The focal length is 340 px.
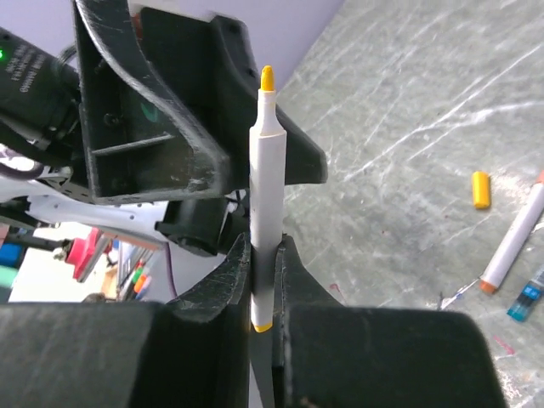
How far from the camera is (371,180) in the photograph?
39.6 cm

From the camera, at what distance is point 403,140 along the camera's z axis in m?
0.382

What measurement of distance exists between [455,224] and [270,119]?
26.2 cm

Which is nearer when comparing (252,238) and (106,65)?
(252,238)

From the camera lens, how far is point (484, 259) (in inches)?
10.74

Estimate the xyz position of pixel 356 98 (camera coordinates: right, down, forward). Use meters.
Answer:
(0.111, -0.148, 0.473)

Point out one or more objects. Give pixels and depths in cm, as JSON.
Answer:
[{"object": "white pen", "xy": [261, 188], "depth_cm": 11.1}, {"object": "yellow-orange pen cap", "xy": [482, 189], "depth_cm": 28.7}]

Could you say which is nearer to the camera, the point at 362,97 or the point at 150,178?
the point at 150,178

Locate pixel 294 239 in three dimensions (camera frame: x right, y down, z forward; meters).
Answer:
(0.022, 0.051, 0.462)

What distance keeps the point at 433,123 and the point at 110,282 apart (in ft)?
7.941

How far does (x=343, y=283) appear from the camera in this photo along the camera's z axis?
0.372 meters

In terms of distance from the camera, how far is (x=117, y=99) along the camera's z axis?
0.507 feet

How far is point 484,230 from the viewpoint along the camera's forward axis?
281 mm

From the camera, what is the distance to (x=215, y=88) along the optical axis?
0.615ft

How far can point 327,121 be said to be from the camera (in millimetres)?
502

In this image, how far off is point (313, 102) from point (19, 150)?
1.410 feet

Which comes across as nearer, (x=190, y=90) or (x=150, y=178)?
(x=150, y=178)

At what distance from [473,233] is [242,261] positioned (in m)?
0.254
